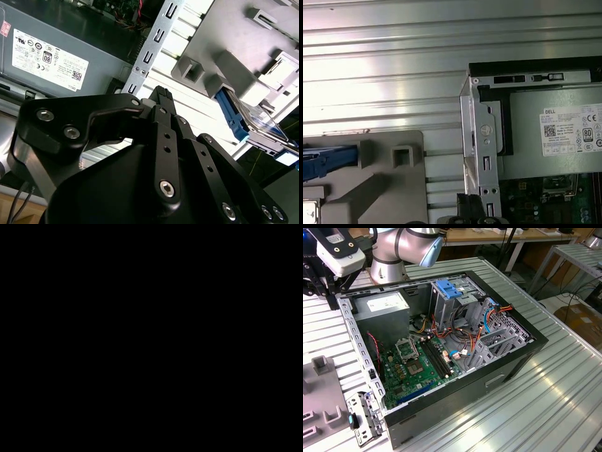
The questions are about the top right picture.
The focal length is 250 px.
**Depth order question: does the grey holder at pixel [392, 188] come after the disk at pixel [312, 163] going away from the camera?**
yes

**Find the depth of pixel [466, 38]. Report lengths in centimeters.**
About 37.8 centimeters from the camera.

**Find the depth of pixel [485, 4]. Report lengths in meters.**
Estimated at 0.381 meters.

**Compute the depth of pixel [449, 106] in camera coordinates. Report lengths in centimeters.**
About 37.4 centimeters from the camera.

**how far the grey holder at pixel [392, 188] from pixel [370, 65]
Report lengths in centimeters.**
My estimate is 19.0 centimeters.

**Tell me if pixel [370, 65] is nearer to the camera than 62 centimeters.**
yes

